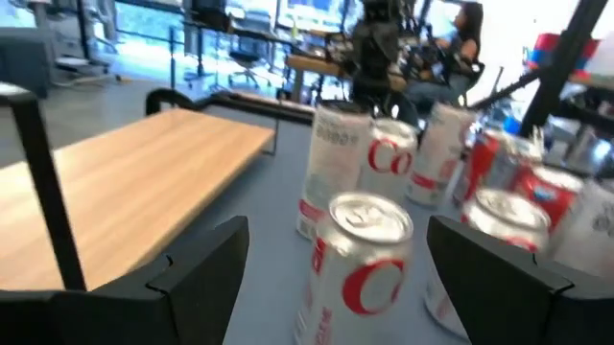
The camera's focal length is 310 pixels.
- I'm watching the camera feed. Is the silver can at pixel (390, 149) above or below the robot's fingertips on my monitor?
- above
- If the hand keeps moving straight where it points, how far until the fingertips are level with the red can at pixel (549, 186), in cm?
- 19.7 cm
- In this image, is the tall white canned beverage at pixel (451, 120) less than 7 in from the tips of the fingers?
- no
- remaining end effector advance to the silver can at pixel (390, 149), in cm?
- 28.2 cm
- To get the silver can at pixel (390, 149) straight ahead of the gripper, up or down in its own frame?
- down
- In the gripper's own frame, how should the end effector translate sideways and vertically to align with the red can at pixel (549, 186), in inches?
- 9.2 in to the right / 2.5 in down
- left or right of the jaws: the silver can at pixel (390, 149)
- right
